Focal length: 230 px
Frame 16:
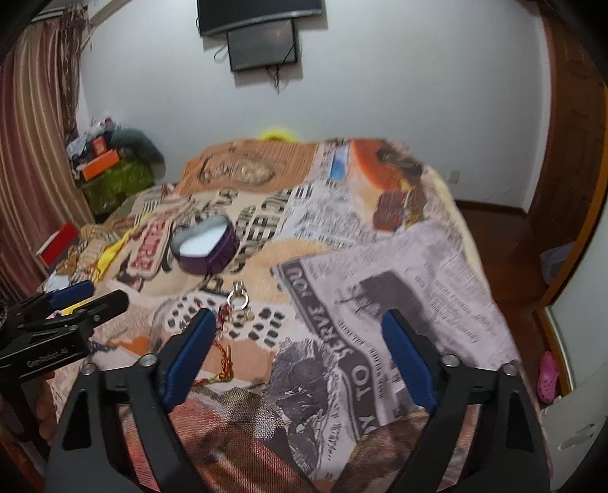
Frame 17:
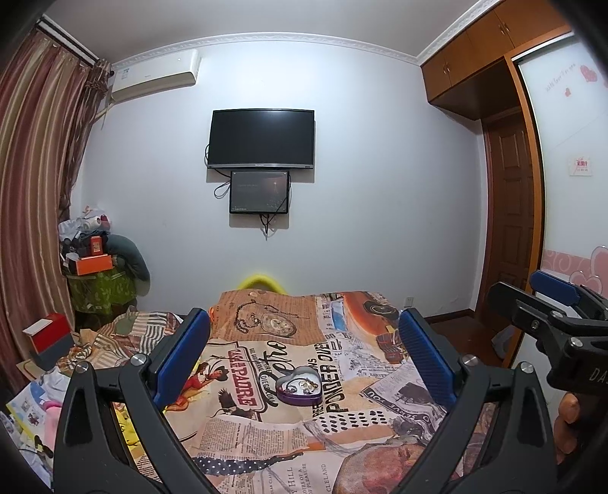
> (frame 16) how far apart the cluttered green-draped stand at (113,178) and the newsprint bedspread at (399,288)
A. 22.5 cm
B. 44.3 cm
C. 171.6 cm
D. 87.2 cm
C
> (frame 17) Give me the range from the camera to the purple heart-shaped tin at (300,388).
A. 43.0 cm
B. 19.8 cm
A
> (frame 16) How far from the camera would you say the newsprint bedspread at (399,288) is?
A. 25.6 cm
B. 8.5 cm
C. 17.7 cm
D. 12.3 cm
A
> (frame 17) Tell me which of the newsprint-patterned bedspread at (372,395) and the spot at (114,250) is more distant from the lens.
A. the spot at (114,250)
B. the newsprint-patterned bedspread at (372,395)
A
